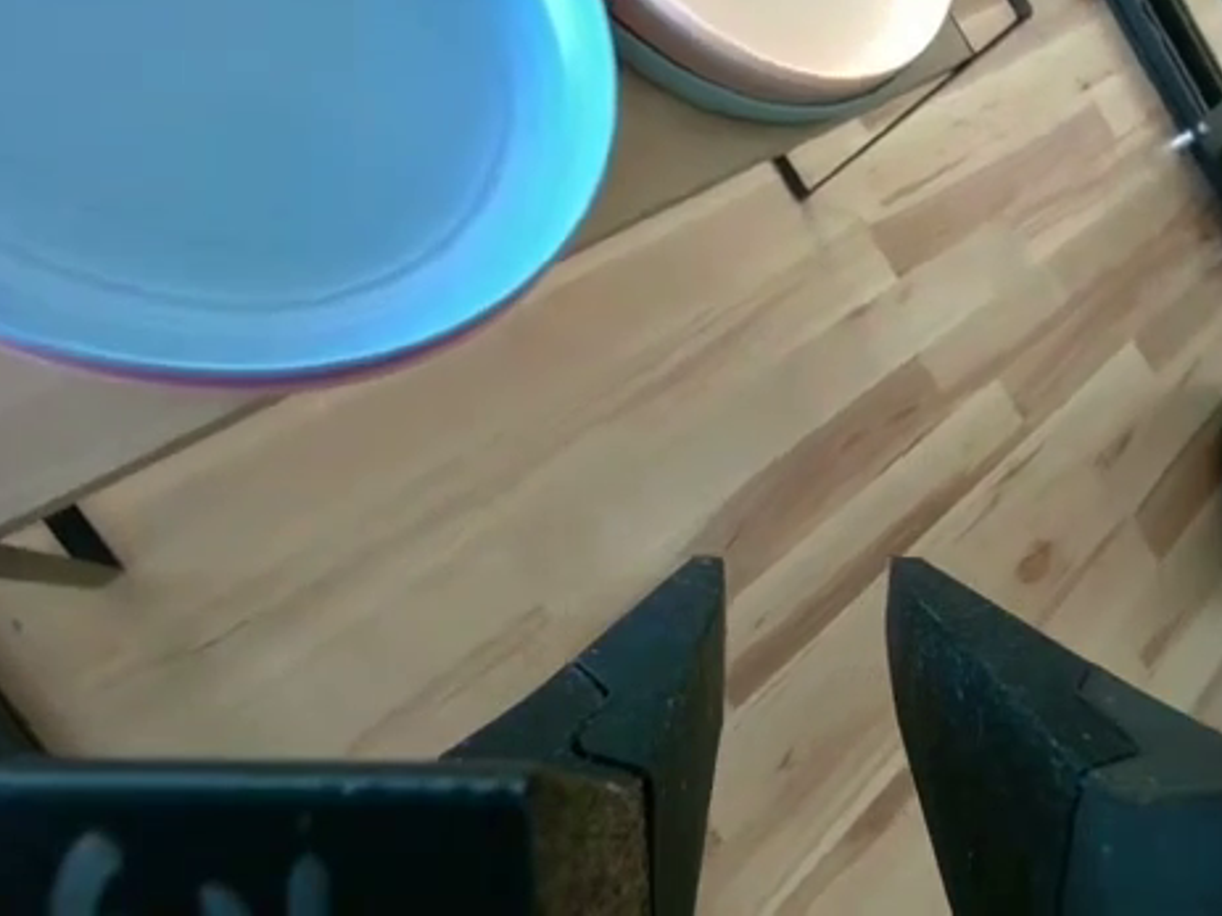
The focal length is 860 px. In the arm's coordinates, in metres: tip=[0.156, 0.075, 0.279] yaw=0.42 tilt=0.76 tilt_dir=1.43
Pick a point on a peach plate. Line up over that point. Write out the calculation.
Peach plate: at (790, 32)
Going straight down, the gripper lands at: (450, 663)
Gap right in the image ≈ 0.067 m
Gap up in the image ≈ 0.207 m
Image right, in the arm's axes = (cos(yaw), sin(yaw)) = (cos(0.42), sin(0.42)) = (0.913, 0.408)
Image up, in the arm's axes = (-sin(yaw), cos(yaw)) = (-0.408, 0.913)
Move = gap right × image right + gap up × image up = 0.067 × (0.913, 0.408) + 0.207 × (-0.408, 0.913) = (-0.023, 0.216) m
Goal = tip + move = (0.156, 0.075) + (-0.023, 0.216) = (0.133, 0.291) m
Distance to move = √((-0.023)² + 0.216²) = 0.217 m
Lined up before the move (within 0.02 m)? 0.217 ≥ 0.02, so no
